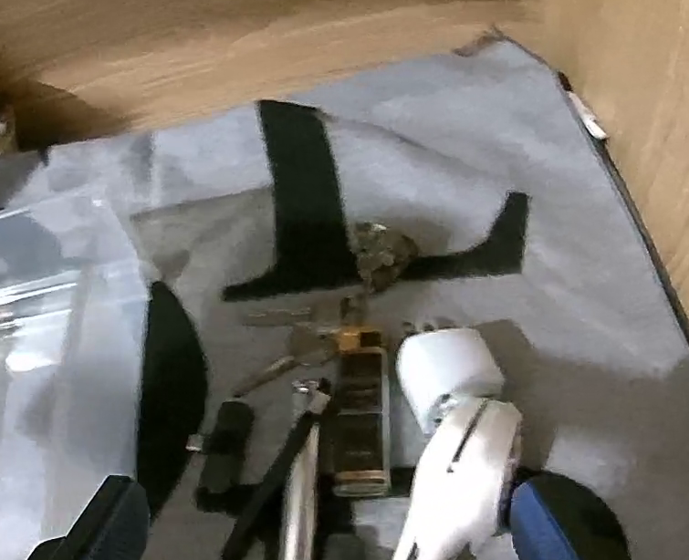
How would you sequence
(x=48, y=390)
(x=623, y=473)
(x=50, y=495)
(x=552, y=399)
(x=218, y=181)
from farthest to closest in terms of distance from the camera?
(x=218, y=181) > (x=48, y=390) > (x=552, y=399) > (x=623, y=473) > (x=50, y=495)

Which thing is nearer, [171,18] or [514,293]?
[514,293]

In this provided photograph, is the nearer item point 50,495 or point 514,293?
point 50,495

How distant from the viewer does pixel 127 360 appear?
0.251m

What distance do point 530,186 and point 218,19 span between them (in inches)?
8.91

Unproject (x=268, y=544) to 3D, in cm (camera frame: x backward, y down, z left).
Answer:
(-20.4, 10.4, 3.0)

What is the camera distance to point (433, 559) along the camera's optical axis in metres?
0.172

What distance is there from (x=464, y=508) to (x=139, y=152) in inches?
11.42

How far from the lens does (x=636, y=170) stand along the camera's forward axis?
0.271 meters

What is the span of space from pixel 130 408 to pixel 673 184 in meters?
0.279

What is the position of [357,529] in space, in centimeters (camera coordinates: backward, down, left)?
(-20.2, 9.6, -0.5)

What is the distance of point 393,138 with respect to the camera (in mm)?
329

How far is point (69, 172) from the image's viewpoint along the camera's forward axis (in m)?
0.335

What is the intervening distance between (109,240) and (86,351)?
0.192ft

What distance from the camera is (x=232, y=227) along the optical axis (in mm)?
311

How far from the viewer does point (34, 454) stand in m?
0.244

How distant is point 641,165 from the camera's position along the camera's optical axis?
26.6 cm

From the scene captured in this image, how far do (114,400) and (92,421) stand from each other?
0.022 metres

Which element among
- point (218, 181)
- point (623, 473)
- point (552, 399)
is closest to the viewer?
point (623, 473)

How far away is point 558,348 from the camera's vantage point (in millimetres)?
249

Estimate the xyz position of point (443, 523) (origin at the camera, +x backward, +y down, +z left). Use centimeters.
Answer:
(-17.5, 8.1, -3.4)

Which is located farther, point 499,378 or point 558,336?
point 558,336

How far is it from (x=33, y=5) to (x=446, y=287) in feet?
1.068
